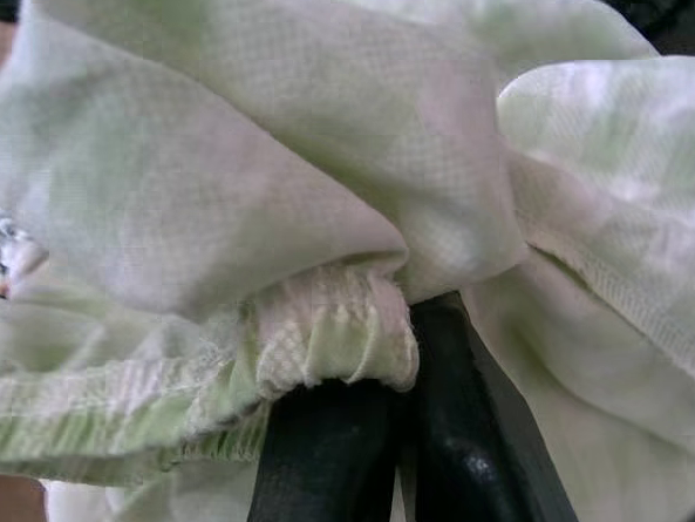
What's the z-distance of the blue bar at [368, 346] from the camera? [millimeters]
no blue bar in this image
